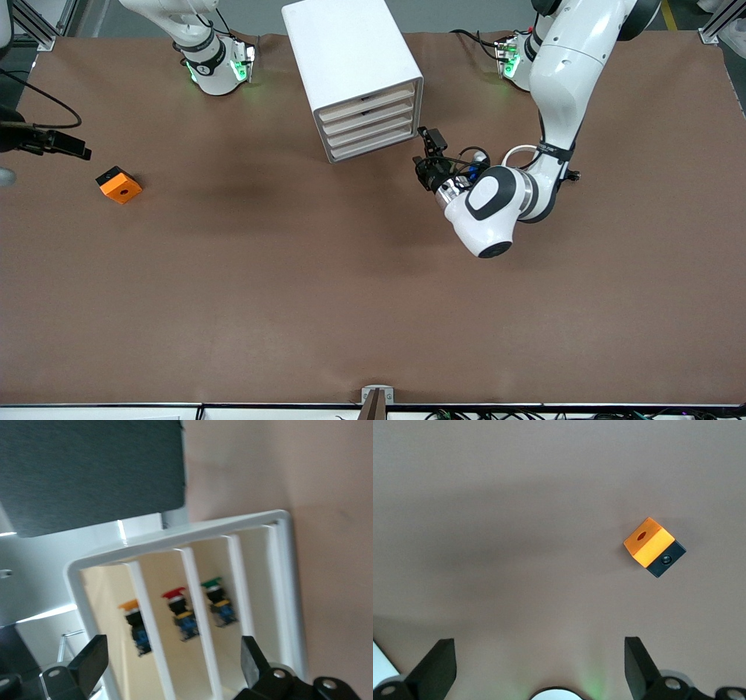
Prompt: Should the jaws be shifted right to match up with the block near (x=653, y=546)?
Response: yep

Prompt: How far away does the block near (x=653, y=546) sit from the point where this was shot?
Response: about 0.488 metres

Prompt: In the eye-in-hand camera, how far vertically is the block near (x=653, y=546) from the gripper's approach line?
Response: 0.006 metres up

